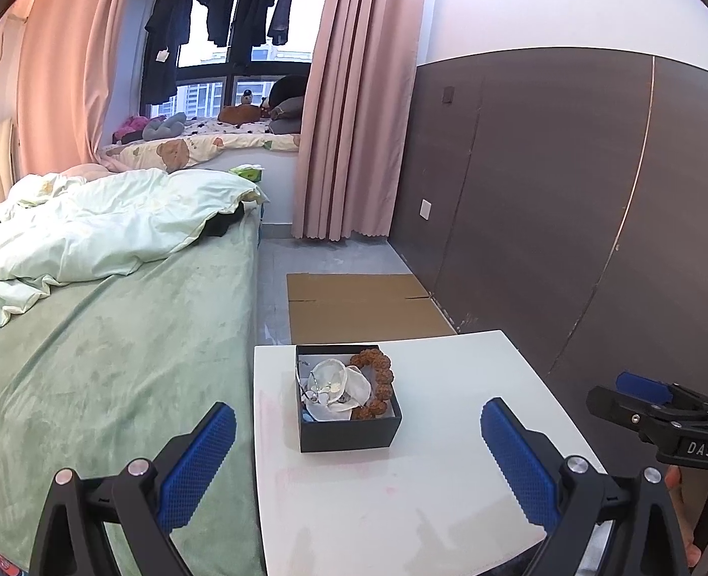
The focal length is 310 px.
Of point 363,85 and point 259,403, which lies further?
point 363,85

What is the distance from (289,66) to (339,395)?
8.952ft

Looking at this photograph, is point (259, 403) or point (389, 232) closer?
point (259, 403)

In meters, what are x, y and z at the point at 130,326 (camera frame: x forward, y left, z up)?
(0.429, 0.386, -0.058)

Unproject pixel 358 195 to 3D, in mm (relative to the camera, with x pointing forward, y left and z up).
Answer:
(1795, -23, 556)

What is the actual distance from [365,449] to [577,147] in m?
0.923

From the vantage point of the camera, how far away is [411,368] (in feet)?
1.473

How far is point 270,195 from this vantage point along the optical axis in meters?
1.769

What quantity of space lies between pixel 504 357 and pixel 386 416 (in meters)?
0.280

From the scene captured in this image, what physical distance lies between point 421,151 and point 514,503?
1.654 meters

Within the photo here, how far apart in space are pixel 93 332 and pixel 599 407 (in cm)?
66.2

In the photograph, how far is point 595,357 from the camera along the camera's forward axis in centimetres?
61.9

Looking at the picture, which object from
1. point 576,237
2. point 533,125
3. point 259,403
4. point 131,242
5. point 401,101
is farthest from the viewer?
point 401,101

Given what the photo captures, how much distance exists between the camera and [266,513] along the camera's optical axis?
0.233 m

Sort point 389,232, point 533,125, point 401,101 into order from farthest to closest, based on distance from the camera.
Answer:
point 389,232 > point 401,101 > point 533,125

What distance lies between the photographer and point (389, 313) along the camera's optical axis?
1361 mm

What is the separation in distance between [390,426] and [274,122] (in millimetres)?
1921

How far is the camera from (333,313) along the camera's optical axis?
1314mm

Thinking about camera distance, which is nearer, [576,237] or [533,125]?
[576,237]

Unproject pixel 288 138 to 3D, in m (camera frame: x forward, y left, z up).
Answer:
(1.623, 0.382, 0.875)

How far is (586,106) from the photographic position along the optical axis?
572 millimetres

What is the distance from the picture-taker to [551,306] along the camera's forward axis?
791 mm

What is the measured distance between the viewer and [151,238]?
61.8 centimetres
